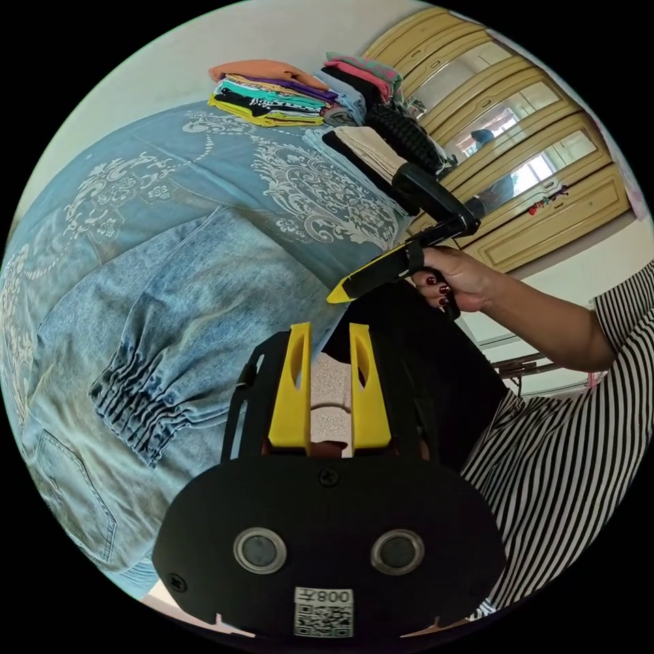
**Question:** Tell me the distance between the camera and the spot at pixel (354,249). I need it in inches. Roughly is fine. Write numbers in words.
**Answer:** Sixteen inches.

**Question:** Figure out whether the spot at pixel (319,204) or the spot at pixel (219,384) is nearer the camera.
**Answer:** The spot at pixel (219,384).

**Question:** What's the camera's distance to the spot at pixel (274,211), in inches? Roughly is fine. Write numbers in words.
**Answer:** Fourteen inches.

**Question:** is the spot at pixel (471,201) closer than 30 inches to the camera
(yes/no)
**Answer:** No.

**Question:** how far away is the spot at pixel (277,165) from the camera in this shot
I need it in inches. Roughly is fine. Write numbers in words.
**Answer:** Sixteen inches.

**Question:** So how far is the spot at pixel (319,204) from the spot at pixel (471,201), in inches? Roughly is fine. Write numbers in words.
**Answer:** Fifty-seven inches.

**Question:** distance camera the spot at pixel (496,343)
I need it in inches. Roughly is fine. Write numbers in words.
**Answer:** Sixty-nine inches.

**Question:** Using depth, how far is the spot at pixel (354,249) from the spot at pixel (277,165), in inches? Roughly is fine. Write numbers in words.
**Answer:** Thirteen inches.

